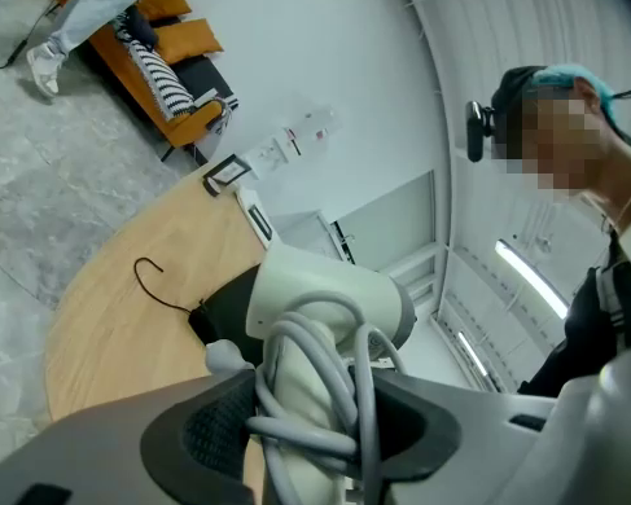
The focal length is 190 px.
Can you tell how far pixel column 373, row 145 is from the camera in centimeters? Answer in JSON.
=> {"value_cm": 200}
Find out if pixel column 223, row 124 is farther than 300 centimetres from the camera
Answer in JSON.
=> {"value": false}
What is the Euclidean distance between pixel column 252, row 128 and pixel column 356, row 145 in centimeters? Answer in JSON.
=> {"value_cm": 105}
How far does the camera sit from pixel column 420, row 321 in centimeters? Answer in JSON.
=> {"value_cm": 513}
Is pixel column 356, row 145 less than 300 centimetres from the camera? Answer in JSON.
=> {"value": true}
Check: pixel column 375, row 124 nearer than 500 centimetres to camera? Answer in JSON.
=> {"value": true}
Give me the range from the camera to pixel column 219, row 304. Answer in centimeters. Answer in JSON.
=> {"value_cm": 28}
